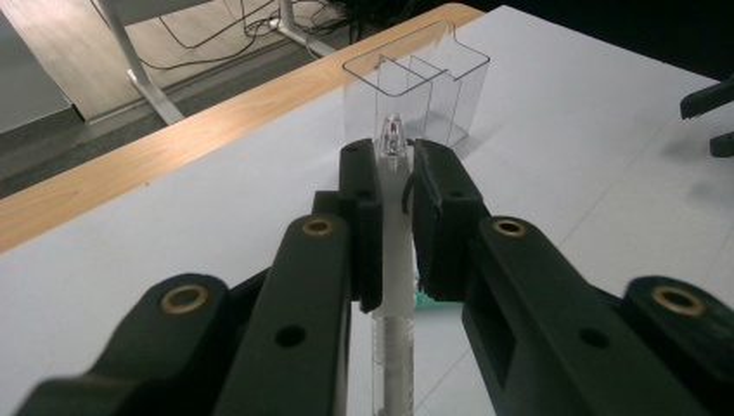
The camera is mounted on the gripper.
Where along the depth axis is the spot at pixel (611,174), counting from the camera? Roughly is fine. -> About 361 mm
Work out how far the spot at pixel (613,267) is from the camera's viewpoint. Roughly is fine. -> About 293 mm
Identify the one closer to the camera: the spot at pixel (220,299) or the spot at pixel (681,253). -> The spot at pixel (220,299)
camera to the spot at pixel (629,351) distance pls
Roughly is fine. -> About 51 mm
What's the camera depth reading for the spot at pixel (52,269)? Roughly is fine. -> About 287 mm
Would you say the spot at pixel (120,243) lies more than 100 mm from where the camera is? Yes or no? -> Yes
